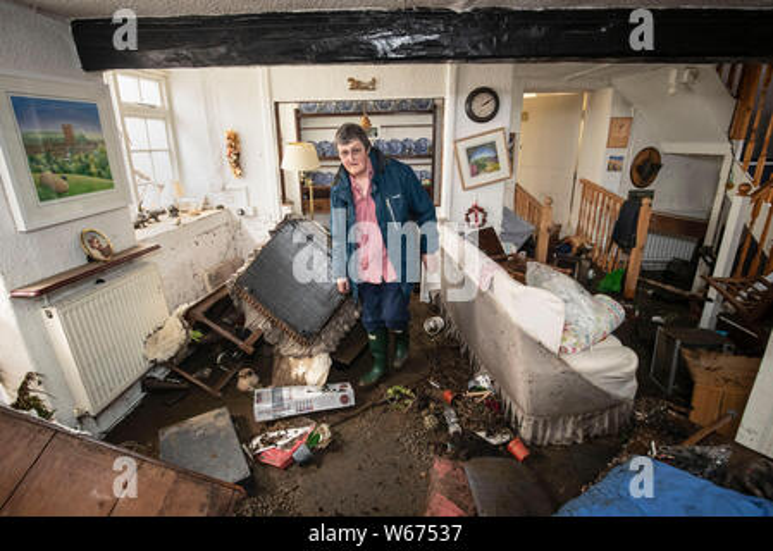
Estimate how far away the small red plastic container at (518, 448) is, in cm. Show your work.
Opposite edges: (510, 440), (526, 458)
Actual size: about 12.9 cm
Size in pixels = sqrt((526 - 510)^2 + (458 - 440)^2) = 24 px
Focal length: about 380 px
Distance = focal length * actual size / size in pixels = 380 * 12.9 / 24 = 204.2 cm
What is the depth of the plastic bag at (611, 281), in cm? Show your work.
Opposite edges: (598, 283), (623, 283)
Actual size: about 27.2 cm
Size in pixels = 623 - 598 = 25 px
Distance = focal length * actual size / size in pixels = 380 * 27.2 / 25 = 413.4 cm
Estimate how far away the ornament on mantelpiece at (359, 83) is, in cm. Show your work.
Opposite edges: (347, 83), (376, 83)
Actual size: about 28.4 cm
Size in pixels = 376 - 347 = 29 px
Distance = focal length * actual size / size in pixels = 380 * 28.4 / 29 = 372.1 cm
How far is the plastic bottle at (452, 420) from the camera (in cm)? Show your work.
Opposite edges: (448, 405), (456, 434)
Actual size: about 17.7 cm
Size in pixels = sqrt((456 - 448)^2 + (434 - 405)^2) = 30 px
Distance = focal length * actual size / size in pixels = 380 * 17.7 / 30 = 224.2 cm
